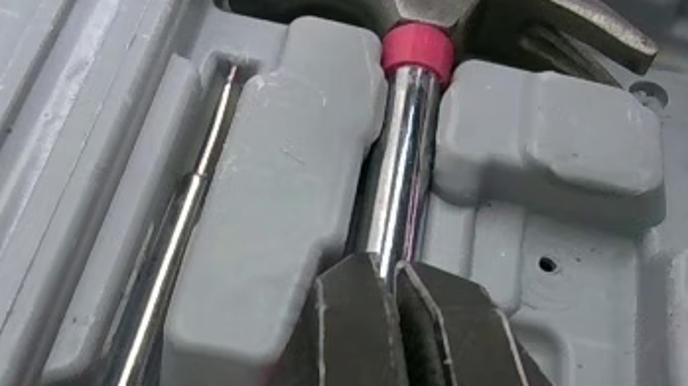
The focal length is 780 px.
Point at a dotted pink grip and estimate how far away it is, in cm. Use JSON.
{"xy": [412, 44], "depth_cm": 12.9}
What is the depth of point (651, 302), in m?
0.12
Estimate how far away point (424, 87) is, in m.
0.13
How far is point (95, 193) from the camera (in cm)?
10.7
